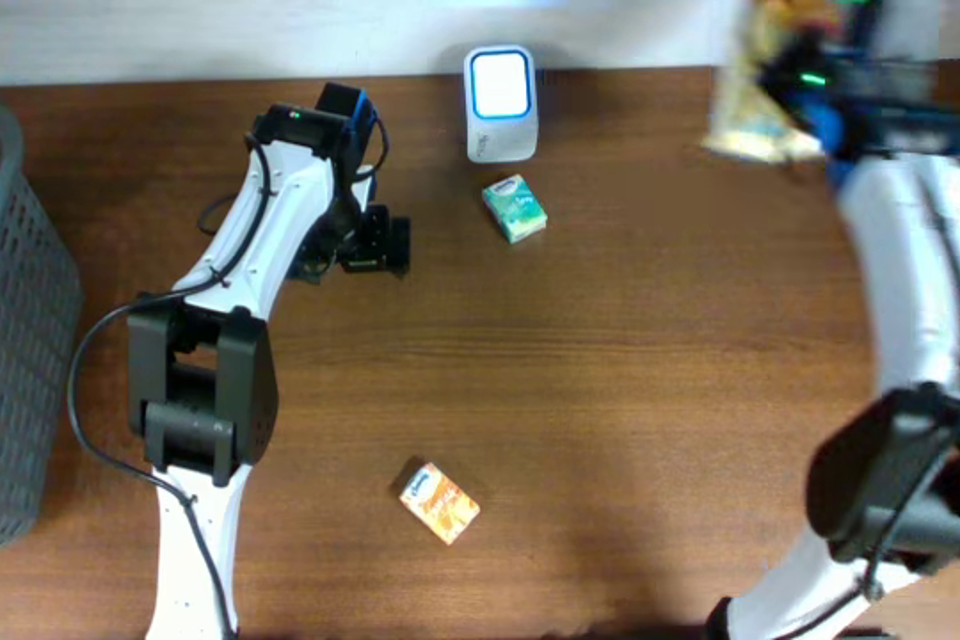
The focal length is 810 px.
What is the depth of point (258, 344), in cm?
54.3
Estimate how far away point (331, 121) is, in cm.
68.1
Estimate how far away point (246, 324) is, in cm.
54.4
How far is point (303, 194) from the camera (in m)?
0.636
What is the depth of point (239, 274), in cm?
57.4
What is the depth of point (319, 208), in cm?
67.5
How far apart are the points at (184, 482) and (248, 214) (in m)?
0.205
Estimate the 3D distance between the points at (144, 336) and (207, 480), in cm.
11.9
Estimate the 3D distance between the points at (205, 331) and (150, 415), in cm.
7.1
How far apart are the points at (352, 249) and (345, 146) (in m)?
0.164
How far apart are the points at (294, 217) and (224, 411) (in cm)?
16.2
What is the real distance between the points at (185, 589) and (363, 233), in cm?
37.9
